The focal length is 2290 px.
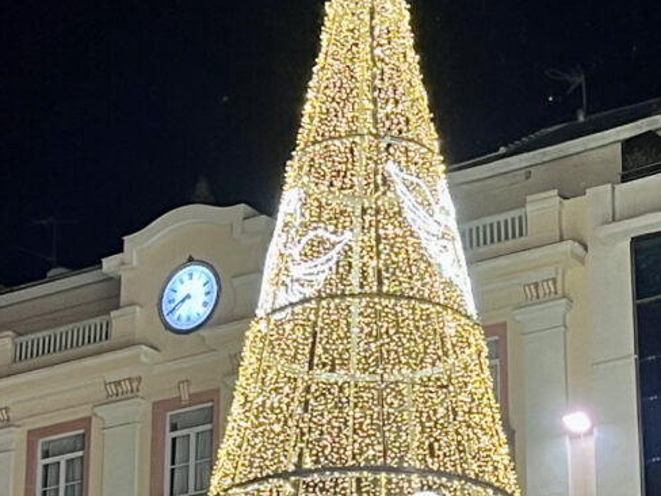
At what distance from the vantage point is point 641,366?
117 feet

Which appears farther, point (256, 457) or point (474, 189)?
point (474, 189)

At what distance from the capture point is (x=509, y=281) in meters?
37.2

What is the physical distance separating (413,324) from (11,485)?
19239mm

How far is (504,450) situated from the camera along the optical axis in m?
23.8

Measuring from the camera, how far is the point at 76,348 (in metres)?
42.1

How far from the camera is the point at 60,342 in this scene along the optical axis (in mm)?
42442

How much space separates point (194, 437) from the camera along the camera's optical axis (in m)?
40.2

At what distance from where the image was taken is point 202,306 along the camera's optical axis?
134 feet

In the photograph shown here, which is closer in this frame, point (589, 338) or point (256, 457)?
point (256, 457)

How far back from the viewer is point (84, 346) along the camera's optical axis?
4204 centimetres

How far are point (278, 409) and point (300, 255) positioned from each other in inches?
67.0

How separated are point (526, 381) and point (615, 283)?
2116 millimetres

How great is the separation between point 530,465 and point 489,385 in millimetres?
11917

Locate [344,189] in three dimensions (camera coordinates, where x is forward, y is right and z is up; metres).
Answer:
(24.35, 0.15, 0.62)

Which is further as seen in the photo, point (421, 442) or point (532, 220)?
point (532, 220)

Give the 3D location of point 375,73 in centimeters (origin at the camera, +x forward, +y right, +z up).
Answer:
(2496, 49, 189)

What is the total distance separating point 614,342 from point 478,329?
40.1 feet

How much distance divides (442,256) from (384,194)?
2.95 feet

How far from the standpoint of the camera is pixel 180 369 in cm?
4066

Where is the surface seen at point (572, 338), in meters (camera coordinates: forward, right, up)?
(36.68, 3.88, -1.44)
